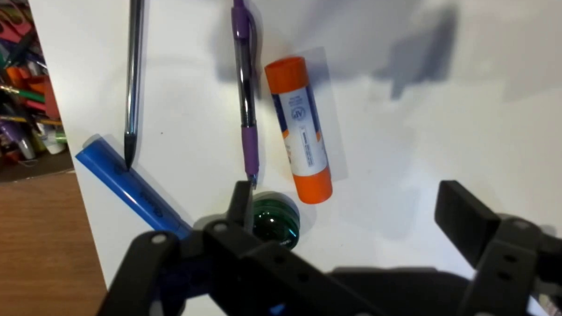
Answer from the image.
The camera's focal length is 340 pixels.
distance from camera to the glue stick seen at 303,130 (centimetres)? 22.9 centimetres
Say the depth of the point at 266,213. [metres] 0.274 metres
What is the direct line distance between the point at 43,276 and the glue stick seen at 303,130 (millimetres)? 1462 millimetres
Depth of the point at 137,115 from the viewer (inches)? 10.2 inches
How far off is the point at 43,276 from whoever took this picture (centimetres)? 128.2 centimetres
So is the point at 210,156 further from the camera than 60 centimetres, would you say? No
